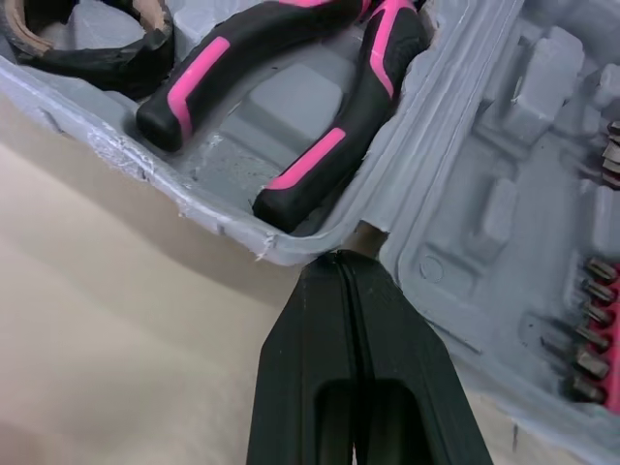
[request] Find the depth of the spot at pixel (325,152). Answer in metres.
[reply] Approx. 0.101 metres
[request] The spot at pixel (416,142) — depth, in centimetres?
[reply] Approx. 11.1 centimetres
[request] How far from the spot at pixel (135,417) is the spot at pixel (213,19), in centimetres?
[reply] Approx. 11.8 centimetres
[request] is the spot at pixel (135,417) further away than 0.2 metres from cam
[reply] Nope
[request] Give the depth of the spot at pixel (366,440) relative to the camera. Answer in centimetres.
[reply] Approx. 6.0 centimetres
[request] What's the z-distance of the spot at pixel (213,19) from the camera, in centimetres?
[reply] Approx. 12.1 centimetres
